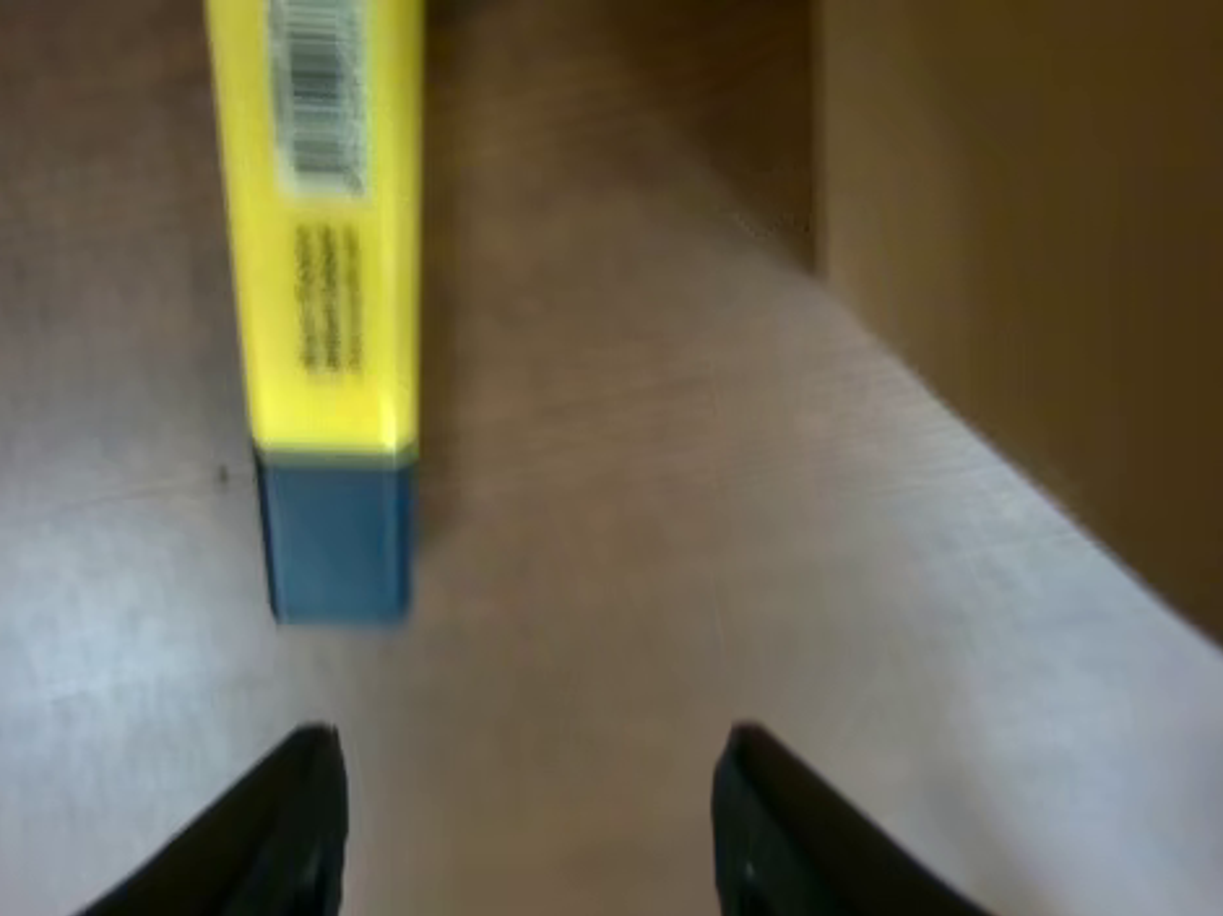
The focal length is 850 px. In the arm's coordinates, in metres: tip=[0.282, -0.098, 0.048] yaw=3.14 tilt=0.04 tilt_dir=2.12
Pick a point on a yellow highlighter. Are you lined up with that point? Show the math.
Yellow highlighter: pixel (316, 55)
Spot straight below the gripper: (536, 494)
Error right in the picture ≈ -0.027 m
Error up in the picture ≈ 0.070 m
Picture right, in the arm's axes = (cos(yaw), sin(yaw)) = (cos(3.14), sin(3.14)) = (-1.000, 0.002)
Picture up, in the arm's axes = (-sin(yaw), cos(yaw)) = (-0.002, -1.000)
Move = error right · picture right + error up · picture up = -0.027 · (-1.000, 0.002) + 0.070 · (-0.002, -1.000) = (0.027, -0.070) m
New position = tip + move = (0.282, -0.098) + (0.027, -0.070) = (0.309, -0.168) m
Distance to move = √(0.027² + (-0.070)²) = 0.075 m
Lined up (within 0.02 m)? 0.075 ≥ 0.02, so no
